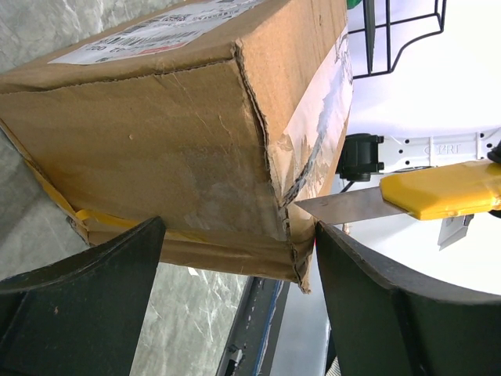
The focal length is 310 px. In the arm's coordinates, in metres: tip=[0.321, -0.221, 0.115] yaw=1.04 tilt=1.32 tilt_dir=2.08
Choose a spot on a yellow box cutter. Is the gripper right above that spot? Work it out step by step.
Yellow box cutter: at (458, 189)
Where the gripper would land: (237, 226)
Gap right in the picture ≈ -0.019 m, after correcting for the viewing angle (in raw pixels, the point is right of the landing spot)
Gap up in the picture ≈ 0.012 m
Picture right, in the arm's axes = (cos(yaw), sin(yaw)) = (cos(1.04), sin(1.04)) = (0.506, 0.862)
Picture up, in the arm's axes = (-sin(yaw), cos(yaw)) = (-0.862, 0.506)
Move = gap right * picture right + gap up * picture up = -0.019 * (0.506, 0.862) + 0.012 * (-0.862, 0.506) = (-0.020, -0.010) m
Goal = tip + move = (0.321, -0.221) + (-0.020, -0.010) = (0.301, -0.231) m
Distance to move = sqrt((-0.020)^2 + (-0.010)^2) = 0.022 m
Lined up (within 0.02 m)? 0.022 >= 0.02, so no
